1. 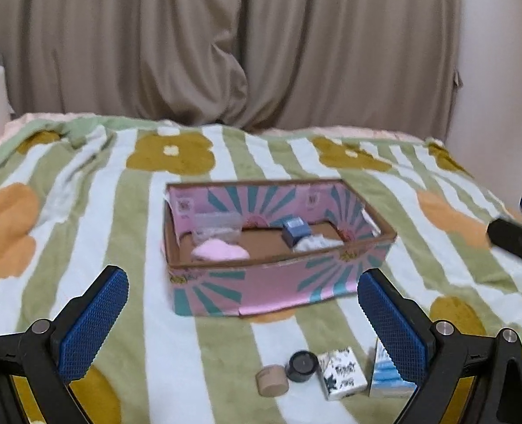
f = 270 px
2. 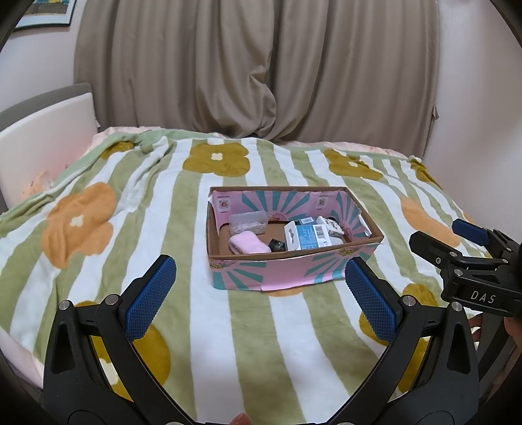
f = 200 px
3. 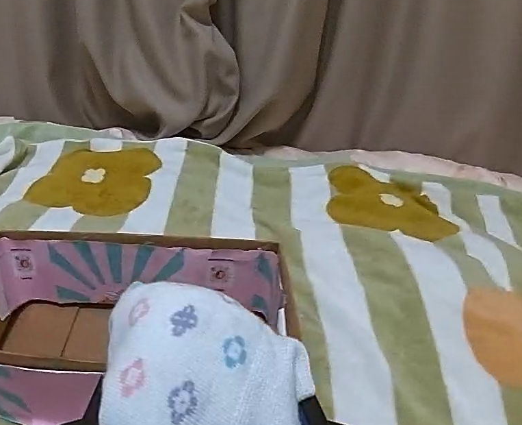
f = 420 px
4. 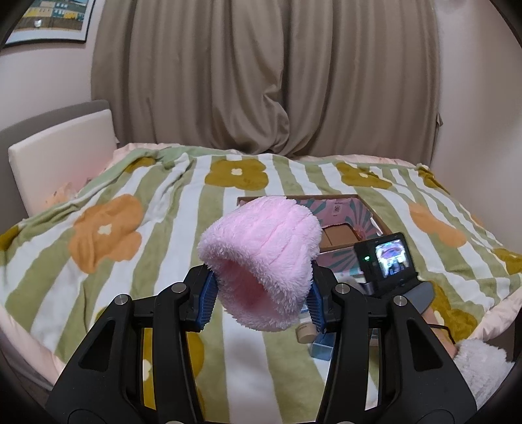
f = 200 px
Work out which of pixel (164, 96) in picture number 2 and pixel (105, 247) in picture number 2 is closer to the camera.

pixel (105, 247) in picture number 2

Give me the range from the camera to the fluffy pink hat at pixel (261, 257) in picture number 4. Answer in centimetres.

8.2 cm

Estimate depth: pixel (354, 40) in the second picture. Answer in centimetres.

74.5 cm

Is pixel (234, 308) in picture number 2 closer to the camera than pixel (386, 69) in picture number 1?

yes

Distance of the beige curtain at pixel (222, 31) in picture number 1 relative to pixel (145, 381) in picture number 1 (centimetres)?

98.1 cm

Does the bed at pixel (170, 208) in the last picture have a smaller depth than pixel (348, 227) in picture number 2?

no

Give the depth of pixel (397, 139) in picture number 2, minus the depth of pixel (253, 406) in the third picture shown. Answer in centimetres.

97.2 cm

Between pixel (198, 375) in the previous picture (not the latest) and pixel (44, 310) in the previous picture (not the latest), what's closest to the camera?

pixel (198, 375) in the previous picture (not the latest)

